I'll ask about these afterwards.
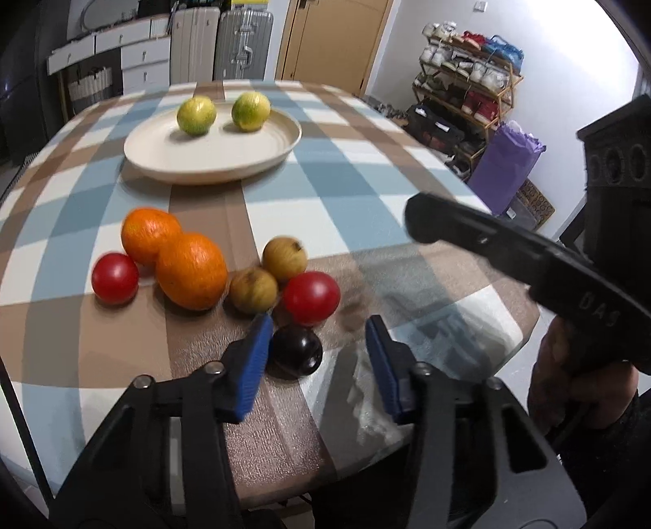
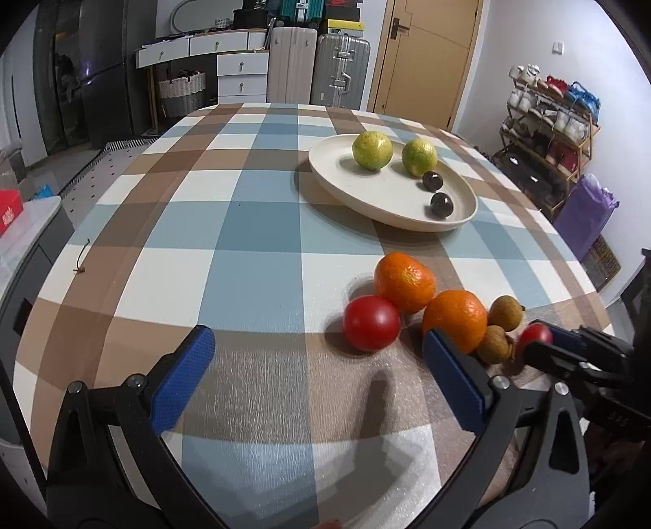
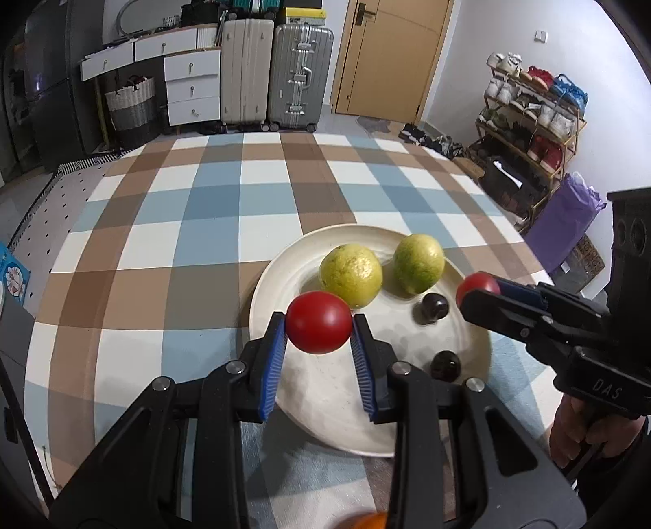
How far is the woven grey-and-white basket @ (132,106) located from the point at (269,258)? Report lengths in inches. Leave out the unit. 64.0
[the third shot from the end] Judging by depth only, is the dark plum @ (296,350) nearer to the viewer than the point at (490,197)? Yes
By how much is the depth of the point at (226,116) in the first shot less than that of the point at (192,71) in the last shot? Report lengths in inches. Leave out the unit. 29.0
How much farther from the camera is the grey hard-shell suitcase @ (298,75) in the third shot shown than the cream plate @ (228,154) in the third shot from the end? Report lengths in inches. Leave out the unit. 38.2
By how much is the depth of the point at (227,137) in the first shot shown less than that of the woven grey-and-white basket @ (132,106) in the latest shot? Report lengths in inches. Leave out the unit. 29.4
